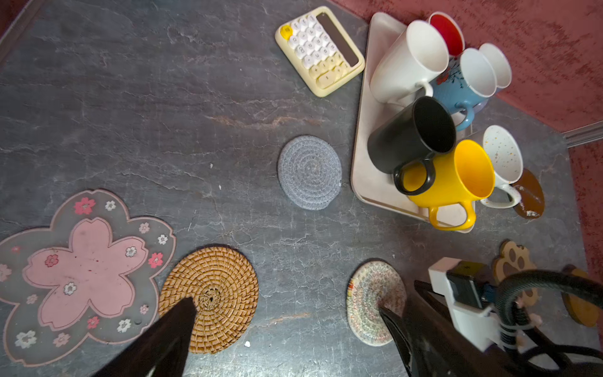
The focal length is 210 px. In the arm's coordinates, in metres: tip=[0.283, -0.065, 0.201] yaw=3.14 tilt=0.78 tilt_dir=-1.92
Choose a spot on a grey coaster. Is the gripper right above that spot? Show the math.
Grey coaster: at (308, 160)
Going straight down, the gripper lands at: (250, 269)
Offset right in the picture ≈ 0.081 m
Offset up in the picture ≈ 0.144 m
Picture right, in the arm's axes = (cos(yaw), sin(yaw)) = (cos(3.14), sin(3.14)) = (-1.000, 0.002)
Picture up, in the arm's axes = (-sin(yaw), cos(yaw)) = (-0.002, -1.000)
Move = offset right · picture right + offset up · picture up = 0.081 · (-1.000, 0.002) + 0.144 · (-0.002, -1.000) = (-0.081, -0.144) m
New position = tip + move = (0.283, -0.065) + (-0.081, -0.144) = (0.202, -0.209) m
Distance to move = √((-0.081)² + (-0.144)²) = 0.165 m
Lined up (within 0.02 m)? 0.165 ≥ 0.02, so no
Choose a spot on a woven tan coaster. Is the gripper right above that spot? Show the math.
Woven tan coaster: at (212, 276)
Going straight down, the gripper lands at: (250, 269)
Offset right in the picture ≈ -0.043 m
Offset up in the picture ≈ -0.007 m
Picture right, in the arm's axes = (cos(yaw), sin(yaw)) = (cos(3.14), sin(3.14)) = (-1.000, 0.002)
Picture up, in the arm's axes = (-sin(yaw), cos(yaw)) = (-0.002, -1.000)
Move = offset right · picture right + offset up · picture up = -0.043 · (-1.000, 0.002) + (-0.007) · (-0.002, -1.000) = (0.043, 0.007) m
New position = tip + move = (0.283, -0.065) + (0.043, 0.007) = (0.326, -0.058) m
Distance to move = √(0.043² + 0.007²) = 0.044 m
Lined up (within 0.02 m)? 0.044 ≥ 0.02, so no
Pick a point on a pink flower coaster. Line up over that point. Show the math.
Pink flower coaster: at (80, 269)
Going straight down, the gripper lands at: (250, 269)
Offset right in the picture ≈ -0.171 m
Offset up in the picture ≈ 0.006 m
Picture right, in the arm's axes = (cos(yaw), sin(yaw)) = (cos(3.14), sin(3.14)) = (-1.000, 0.002)
Picture up, in the arm's axes = (-sin(yaw), cos(yaw)) = (-0.002, -1.000)
Move = offset right · picture right + offset up · picture up = -0.171 · (-1.000, 0.002) + 0.006 · (-0.002, -1.000) = (0.171, -0.006) m
New position = tip + move = (0.283, -0.065) + (0.171, -0.006) = (0.454, -0.071) m
Distance to move = √(0.171² + (-0.006)²) = 0.171 m
Already lined up (within 0.02 m)? 0.171 ≥ 0.02, so no
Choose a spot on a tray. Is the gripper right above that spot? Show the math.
Tray: at (373, 187)
Going straight down, the gripper lands at: (250, 269)
Offset right in the picture ≈ 0.199 m
Offset up in the picture ≈ 0.113 m
Picture right, in the arm's axes = (cos(yaw), sin(yaw)) = (cos(3.14), sin(3.14)) = (-1.000, 0.002)
Picture up, in the arm's axes = (-sin(yaw), cos(yaw)) = (-0.002, -1.000)
Move = offset right · picture right + offset up · picture up = 0.199 · (-1.000, 0.002) + 0.113 · (-0.002, -1.000) = (-0.199, -0.113) m
New position = tip + move = (0.283, -0.065) + (-0.199, -0.113) = (0.084, -0.178) m
Distance to move = √((-0.199)² + (-0.113)²) = 0.229 m
Lined up (within 0.02 m)? 0.229 ≥ 0.02, so no
